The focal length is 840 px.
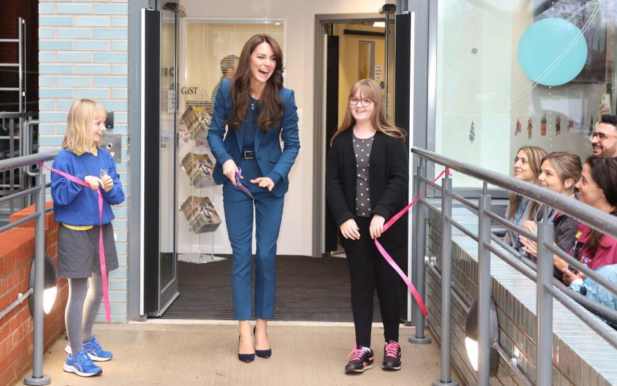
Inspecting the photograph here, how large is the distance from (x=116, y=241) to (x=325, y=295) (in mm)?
1559

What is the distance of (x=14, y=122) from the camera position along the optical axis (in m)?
9.88

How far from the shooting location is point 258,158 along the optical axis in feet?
13.5

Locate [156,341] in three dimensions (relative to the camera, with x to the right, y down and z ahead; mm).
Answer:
(-814, 795, 4484)

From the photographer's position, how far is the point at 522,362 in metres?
2.93

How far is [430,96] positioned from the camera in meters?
4.83

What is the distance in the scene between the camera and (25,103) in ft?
30.4

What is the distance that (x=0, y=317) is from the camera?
338cm

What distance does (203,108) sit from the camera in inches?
281

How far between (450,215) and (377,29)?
4.60 m

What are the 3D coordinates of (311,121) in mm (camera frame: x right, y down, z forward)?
(22, -624, 7270)

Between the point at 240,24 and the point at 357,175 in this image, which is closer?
the point at 357,175

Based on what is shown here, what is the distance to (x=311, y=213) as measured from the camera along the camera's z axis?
24.1ft

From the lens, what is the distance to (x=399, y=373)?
13.1 feet

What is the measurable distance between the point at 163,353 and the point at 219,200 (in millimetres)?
3203

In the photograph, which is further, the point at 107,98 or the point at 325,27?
the point at 325,27

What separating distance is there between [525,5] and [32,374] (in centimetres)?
362

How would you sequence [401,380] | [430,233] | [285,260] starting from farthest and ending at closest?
[285,260], [430,233], [401,380]

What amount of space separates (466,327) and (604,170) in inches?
32.5

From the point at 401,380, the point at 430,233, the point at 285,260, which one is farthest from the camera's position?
the point at 285,260

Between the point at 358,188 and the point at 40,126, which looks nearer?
the point at 358,188

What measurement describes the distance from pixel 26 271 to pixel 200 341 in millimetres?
1063

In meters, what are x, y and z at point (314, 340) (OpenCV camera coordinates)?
(0.03, 0.80, 4.54)
